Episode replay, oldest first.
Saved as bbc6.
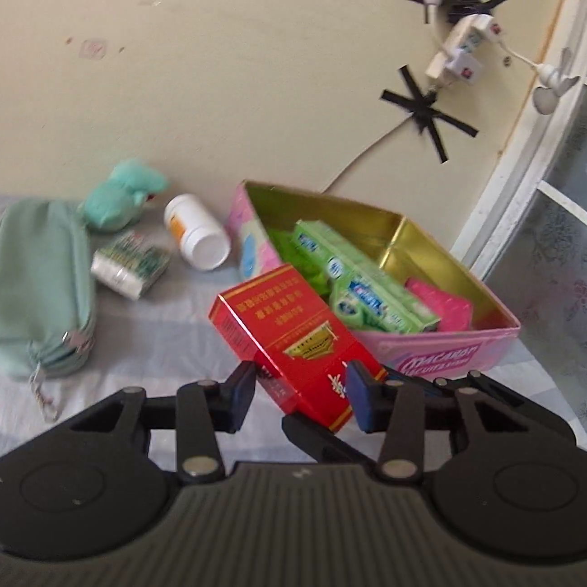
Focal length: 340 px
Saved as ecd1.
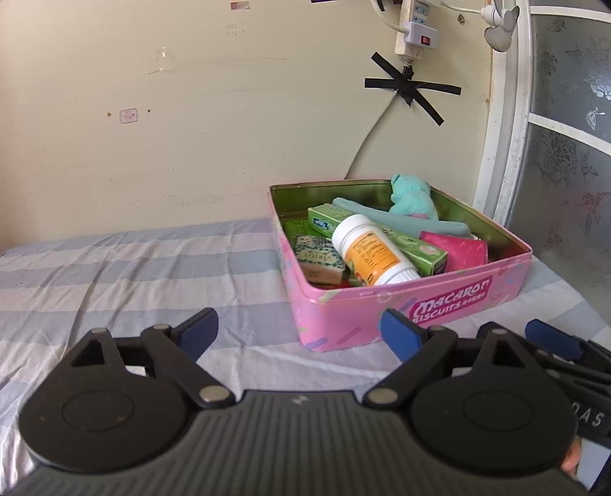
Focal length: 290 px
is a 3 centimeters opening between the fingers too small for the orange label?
Yes.
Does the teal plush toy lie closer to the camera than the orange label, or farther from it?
Farther.
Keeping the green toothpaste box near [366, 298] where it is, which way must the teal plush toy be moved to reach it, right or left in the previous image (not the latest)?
Right.
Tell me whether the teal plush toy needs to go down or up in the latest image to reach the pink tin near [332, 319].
Down.
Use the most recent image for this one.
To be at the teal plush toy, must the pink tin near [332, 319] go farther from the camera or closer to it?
Farther.
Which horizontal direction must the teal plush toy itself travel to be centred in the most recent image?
Left.
